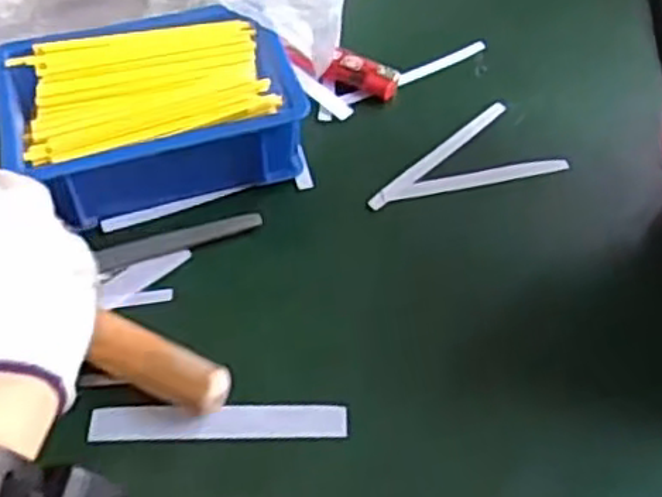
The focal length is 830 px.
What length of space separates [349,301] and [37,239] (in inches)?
6.09

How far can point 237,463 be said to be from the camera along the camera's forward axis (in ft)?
1.243

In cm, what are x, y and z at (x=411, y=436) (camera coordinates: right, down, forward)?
(3.8, 8.4, 39.5)

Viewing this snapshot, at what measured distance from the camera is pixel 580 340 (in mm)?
429

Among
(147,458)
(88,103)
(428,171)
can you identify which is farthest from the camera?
(428,171)

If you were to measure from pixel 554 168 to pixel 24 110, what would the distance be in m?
0.286

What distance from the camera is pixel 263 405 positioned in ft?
1.268

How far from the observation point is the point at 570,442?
1.318 feet

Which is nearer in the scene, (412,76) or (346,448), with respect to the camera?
(346,448)

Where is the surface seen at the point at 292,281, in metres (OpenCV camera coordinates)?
(-0.018, 0.015, 0.430)

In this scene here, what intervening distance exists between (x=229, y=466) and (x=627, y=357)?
0.202 m

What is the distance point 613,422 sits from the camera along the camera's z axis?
41.0 centimetres

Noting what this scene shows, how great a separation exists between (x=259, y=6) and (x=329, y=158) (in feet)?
0.309

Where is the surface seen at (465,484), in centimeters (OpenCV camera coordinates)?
(6.0, 10.2, 38.2)

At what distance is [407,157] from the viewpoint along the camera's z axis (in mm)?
471

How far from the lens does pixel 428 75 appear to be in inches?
20.07

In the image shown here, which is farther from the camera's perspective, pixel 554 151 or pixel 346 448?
pixel 554 151

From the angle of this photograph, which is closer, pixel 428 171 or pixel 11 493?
pixel 11 493

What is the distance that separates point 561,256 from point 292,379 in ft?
0.521

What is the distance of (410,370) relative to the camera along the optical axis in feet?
1.361

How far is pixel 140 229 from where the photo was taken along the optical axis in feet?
1.460

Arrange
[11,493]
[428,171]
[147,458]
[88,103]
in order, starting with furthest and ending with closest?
[428,171]
[88,103]
[147,458]
[11,493]

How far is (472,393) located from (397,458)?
0.050 m
